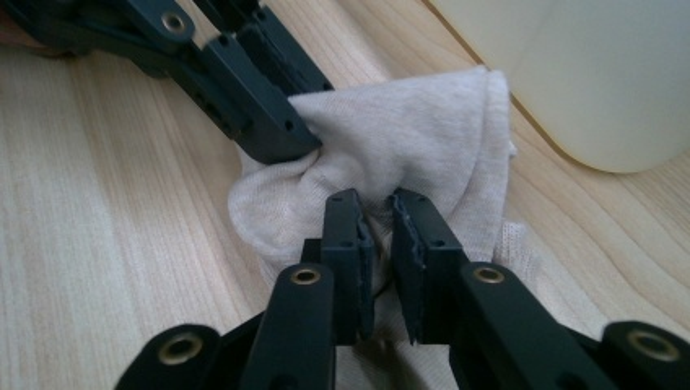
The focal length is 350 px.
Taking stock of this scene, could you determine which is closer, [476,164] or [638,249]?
[476,164]

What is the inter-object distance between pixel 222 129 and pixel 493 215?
0.267 ft

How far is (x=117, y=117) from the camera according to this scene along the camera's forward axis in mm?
138

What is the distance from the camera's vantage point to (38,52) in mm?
151

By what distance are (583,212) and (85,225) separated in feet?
0.576

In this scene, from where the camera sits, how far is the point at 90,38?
80 millimetres

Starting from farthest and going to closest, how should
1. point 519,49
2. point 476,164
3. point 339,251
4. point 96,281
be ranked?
point 519,49 → point 96,281 → point 476,164 → point 339,251

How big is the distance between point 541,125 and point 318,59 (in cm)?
9.8

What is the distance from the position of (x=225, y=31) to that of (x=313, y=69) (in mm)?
31

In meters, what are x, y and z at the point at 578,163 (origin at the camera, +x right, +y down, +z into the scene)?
(0.093, -0.013, 0.138)

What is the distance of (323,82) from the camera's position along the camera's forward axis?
0.377 feet

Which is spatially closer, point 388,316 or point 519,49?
point 388,316

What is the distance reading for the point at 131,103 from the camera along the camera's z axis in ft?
0.465

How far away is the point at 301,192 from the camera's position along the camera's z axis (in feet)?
0.322

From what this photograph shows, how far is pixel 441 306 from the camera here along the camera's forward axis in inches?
2.84

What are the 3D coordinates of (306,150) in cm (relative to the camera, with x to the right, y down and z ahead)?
(-1.0, -1.2, 9.4)

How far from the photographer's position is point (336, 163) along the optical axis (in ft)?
0.310
